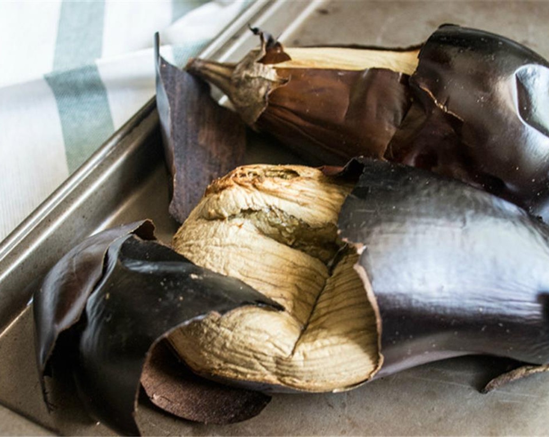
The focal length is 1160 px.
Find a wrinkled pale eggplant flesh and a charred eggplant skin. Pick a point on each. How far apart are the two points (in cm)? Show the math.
Wrinkled pale eggplant flesh: pixel (287, 273), depth ≈ 43.4 cm
Charred eggplant skin: pixel (73, 287), depth ≈ 43.0 cm
Offset in the image plane ≈ 7.9 cm
Depth offset = 43.4 − 43.0 = 0.4 cm
Distance = √(offset in the image plane² + depth offset²) = √(7.9² + 0.4²) = 7.9 cm
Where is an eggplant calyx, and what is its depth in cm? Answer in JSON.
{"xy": [241, 80], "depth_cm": 52.8}
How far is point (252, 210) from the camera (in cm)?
44.7
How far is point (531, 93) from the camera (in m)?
0.471
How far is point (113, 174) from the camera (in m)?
0.518
